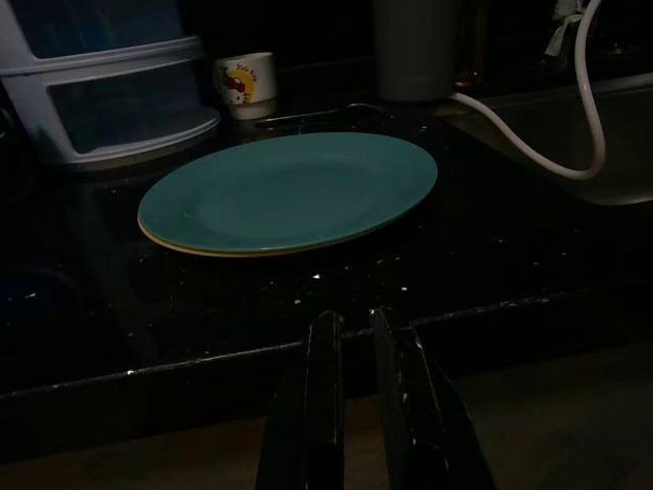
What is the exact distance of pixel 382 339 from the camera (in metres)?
0.094

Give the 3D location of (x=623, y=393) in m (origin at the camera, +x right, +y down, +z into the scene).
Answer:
(0.201, 0.100, 0.277)

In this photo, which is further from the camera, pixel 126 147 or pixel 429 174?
pixel 126 147

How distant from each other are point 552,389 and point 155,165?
43.2cm

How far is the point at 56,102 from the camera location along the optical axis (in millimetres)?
449

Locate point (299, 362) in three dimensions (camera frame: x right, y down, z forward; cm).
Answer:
(-0.6, 2.5, 8.9)

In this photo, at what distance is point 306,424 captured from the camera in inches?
2.83

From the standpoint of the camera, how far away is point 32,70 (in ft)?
1.396

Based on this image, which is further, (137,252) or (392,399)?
(137,252)

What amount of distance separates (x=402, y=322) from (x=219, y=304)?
0.154 meters

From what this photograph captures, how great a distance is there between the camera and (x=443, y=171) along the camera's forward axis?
0.351m

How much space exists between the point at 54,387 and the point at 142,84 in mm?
433

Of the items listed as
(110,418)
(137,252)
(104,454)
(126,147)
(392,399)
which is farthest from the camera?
(126,147)

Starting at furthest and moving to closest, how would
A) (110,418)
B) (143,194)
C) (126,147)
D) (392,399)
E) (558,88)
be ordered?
(558,88) > (126,147) > (143,194) > (110,418) > (392,399)

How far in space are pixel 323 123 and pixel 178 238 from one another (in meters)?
0.330

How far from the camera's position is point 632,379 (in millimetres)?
271

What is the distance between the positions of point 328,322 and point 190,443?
19.4cm

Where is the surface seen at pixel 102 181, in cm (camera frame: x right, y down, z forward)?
(-23.6, -6.7, 43.8)

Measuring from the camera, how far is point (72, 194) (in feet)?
1.357

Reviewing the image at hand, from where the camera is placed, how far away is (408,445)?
0.066m

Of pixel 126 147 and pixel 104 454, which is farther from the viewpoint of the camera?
pixel 126 147

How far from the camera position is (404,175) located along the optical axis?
0.314 metres

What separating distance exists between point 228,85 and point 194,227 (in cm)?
36.7
